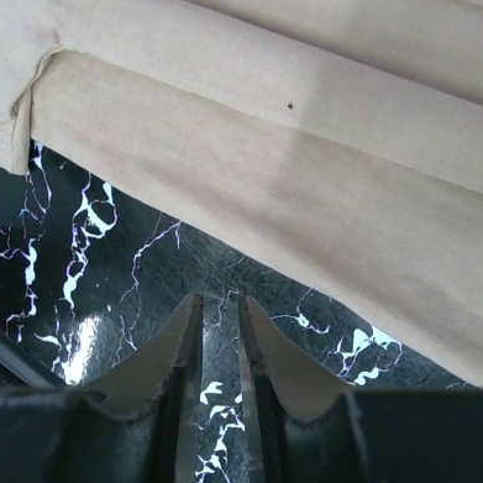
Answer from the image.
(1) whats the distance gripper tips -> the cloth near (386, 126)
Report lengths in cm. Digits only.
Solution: 9.1
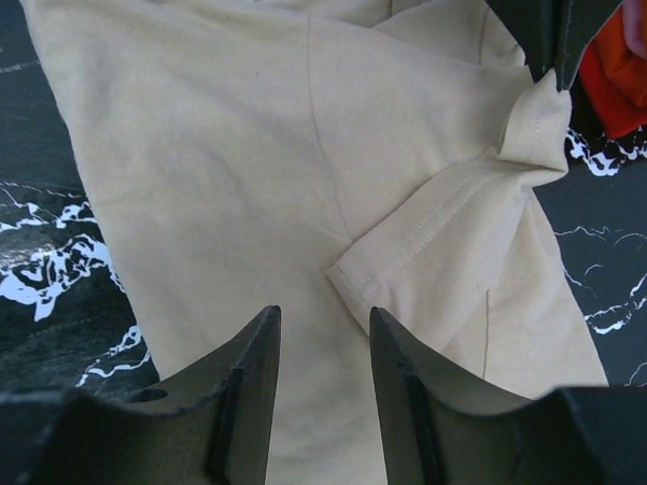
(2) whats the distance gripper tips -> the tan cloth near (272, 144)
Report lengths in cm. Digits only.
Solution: 8.2
